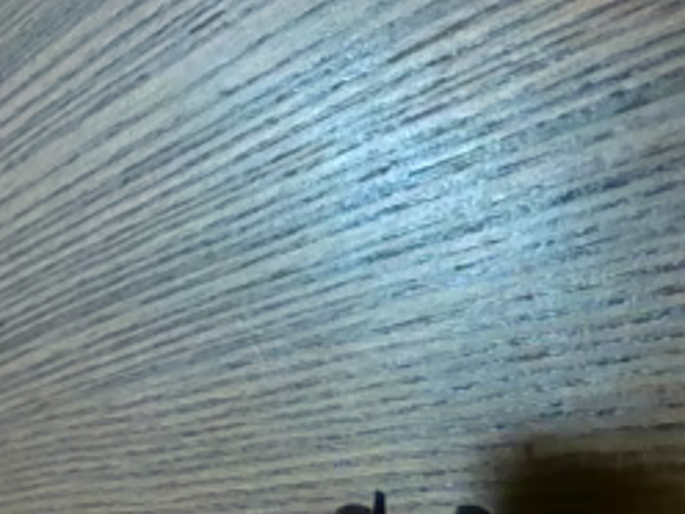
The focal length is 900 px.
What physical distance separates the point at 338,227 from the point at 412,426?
2.5 centimetres

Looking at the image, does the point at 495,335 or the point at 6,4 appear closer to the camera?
the point at 495,335

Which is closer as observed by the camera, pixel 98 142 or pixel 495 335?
pixel 495 335

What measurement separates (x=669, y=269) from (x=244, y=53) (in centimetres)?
5.7

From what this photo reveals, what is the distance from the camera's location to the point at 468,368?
9.9cm

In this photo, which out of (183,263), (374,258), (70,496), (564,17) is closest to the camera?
(564,17)

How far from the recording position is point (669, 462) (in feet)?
0.280

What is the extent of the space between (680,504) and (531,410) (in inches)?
0.68

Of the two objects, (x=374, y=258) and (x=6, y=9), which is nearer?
(x=374, y=258)

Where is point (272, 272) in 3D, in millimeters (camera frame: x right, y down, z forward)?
(-9, 2, 115)

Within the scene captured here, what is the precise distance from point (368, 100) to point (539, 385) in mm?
36

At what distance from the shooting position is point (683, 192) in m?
0.078

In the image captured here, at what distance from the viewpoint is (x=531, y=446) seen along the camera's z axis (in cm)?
9.5

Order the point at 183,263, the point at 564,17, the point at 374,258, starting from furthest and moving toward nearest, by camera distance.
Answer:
the point at 183,263
the point at 374,258
the point at 564,17

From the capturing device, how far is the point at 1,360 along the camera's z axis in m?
0.165

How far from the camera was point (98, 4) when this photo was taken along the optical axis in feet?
0.410

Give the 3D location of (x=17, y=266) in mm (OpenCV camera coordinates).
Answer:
(-54, 1, 154)

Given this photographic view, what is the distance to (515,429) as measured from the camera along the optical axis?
0.096m

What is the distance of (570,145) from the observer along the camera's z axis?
0.084 m

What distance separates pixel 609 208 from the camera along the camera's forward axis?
83 mm

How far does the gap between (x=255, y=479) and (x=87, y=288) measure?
4.1 centimetres

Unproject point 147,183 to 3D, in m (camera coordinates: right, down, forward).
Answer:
(-0.027, -0.010, 0.127)

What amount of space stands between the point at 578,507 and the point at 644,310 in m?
0.024
